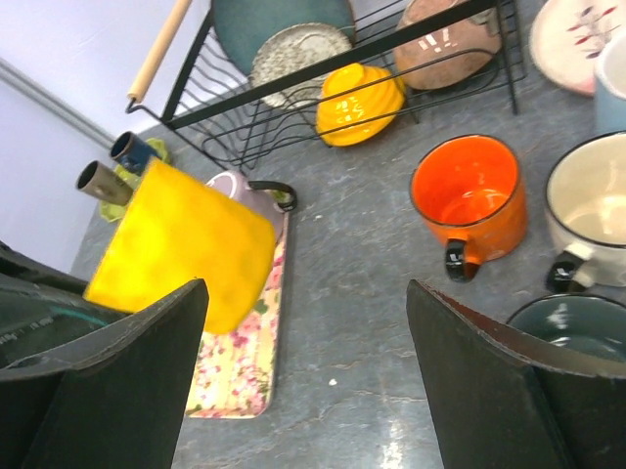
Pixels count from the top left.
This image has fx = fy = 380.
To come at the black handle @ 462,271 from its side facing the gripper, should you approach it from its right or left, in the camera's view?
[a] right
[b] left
[b]

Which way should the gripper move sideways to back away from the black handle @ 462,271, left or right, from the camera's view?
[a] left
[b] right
[a]

